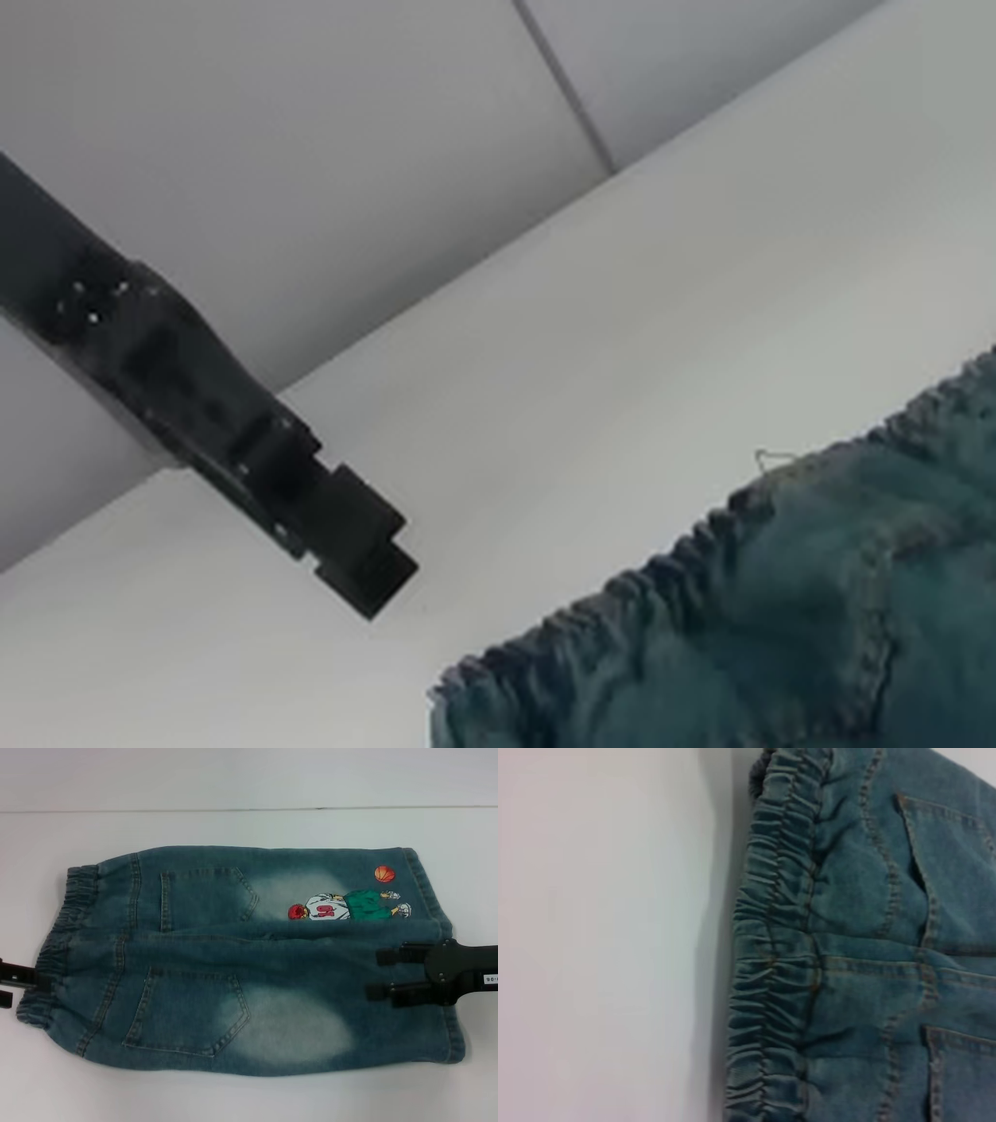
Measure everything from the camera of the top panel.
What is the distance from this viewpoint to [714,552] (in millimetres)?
587

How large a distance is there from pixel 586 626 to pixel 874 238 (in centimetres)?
21.1

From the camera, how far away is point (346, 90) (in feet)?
2.963

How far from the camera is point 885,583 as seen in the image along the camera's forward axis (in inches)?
20.54

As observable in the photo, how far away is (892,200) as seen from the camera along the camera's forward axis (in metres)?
0.767

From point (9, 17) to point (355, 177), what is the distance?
0.138 meters

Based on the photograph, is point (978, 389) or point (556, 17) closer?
point (978, 389)

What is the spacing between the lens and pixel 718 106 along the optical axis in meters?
0.948

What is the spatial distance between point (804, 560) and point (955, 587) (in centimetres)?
5.6

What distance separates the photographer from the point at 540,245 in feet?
2.974

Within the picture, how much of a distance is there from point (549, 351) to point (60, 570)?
19.9cm

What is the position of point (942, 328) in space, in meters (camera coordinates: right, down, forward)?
(0.128, -0.014, 0.666)

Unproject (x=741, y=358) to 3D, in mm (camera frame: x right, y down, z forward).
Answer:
(75, -5, 721)

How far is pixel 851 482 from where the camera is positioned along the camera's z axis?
574mm

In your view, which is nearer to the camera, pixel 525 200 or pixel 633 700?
pixel 633 700

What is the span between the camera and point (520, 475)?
73.4cm

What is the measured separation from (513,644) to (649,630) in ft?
0.142

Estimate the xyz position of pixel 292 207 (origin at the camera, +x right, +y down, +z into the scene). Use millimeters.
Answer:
(-78, -63, 911)

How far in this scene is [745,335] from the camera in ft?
2.405

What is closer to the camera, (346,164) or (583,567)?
(583,567)

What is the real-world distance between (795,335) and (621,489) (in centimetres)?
7.6
